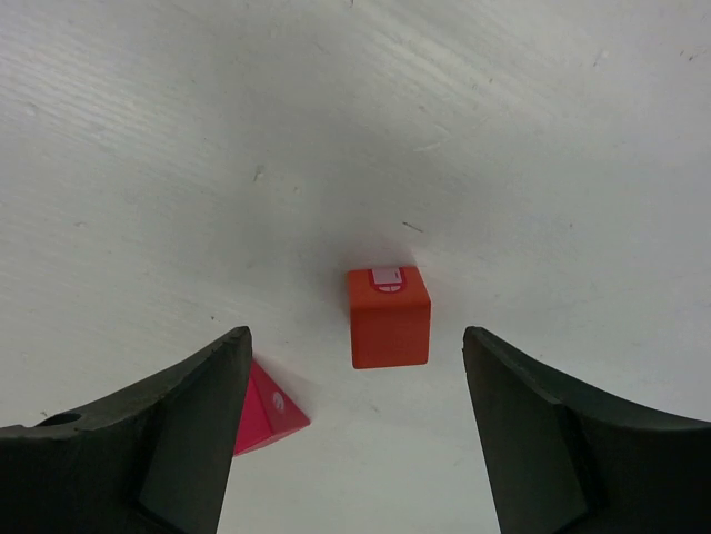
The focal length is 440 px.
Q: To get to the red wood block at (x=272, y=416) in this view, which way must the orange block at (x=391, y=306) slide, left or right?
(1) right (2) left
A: (2)
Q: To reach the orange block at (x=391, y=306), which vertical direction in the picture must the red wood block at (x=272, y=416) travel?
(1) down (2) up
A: (2)
